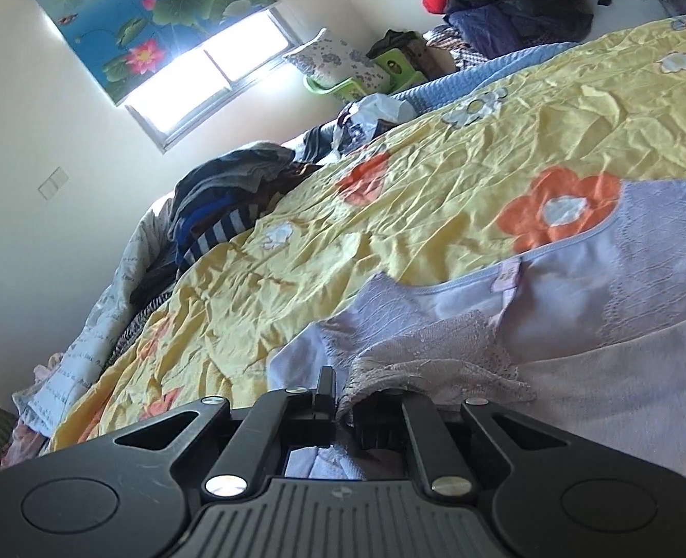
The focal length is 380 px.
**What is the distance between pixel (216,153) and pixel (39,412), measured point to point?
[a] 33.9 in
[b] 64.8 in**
b

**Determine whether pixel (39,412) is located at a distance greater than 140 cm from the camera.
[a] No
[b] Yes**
a

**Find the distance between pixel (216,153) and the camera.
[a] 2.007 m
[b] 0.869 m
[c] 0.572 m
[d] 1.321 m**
a

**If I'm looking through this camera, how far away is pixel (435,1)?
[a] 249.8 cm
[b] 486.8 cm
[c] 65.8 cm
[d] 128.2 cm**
d

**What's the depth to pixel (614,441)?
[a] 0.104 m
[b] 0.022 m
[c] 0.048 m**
a

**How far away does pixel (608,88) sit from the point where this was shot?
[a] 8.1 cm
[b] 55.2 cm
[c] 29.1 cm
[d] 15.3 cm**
c

